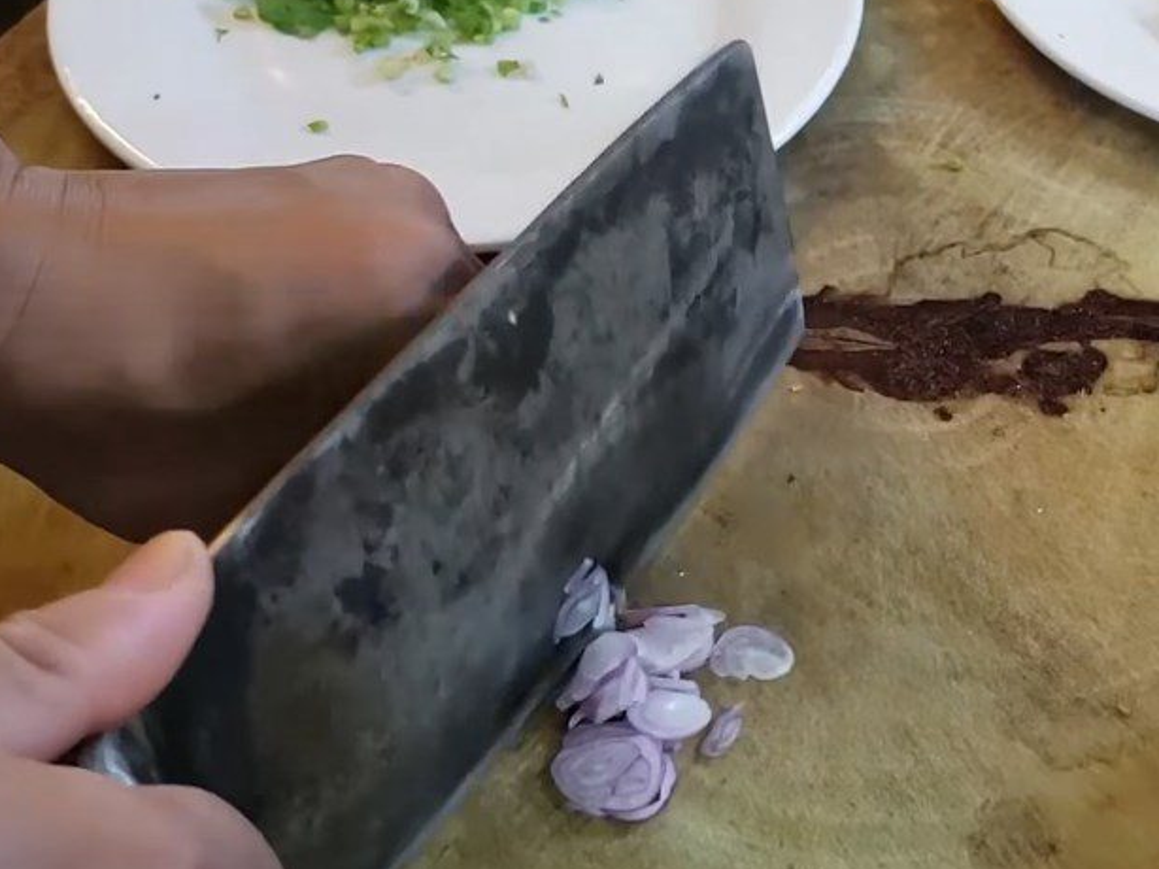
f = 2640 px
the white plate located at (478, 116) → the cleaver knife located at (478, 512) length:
20.1 cm
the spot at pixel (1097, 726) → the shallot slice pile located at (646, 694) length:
10.9 cm
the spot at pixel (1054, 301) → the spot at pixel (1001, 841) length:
16.3 cm
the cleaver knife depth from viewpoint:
60.5 cm
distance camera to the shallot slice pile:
64.8 cm
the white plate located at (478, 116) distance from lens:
77.7 cm
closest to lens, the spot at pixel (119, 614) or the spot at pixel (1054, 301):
The spot at pixel (119, 614)
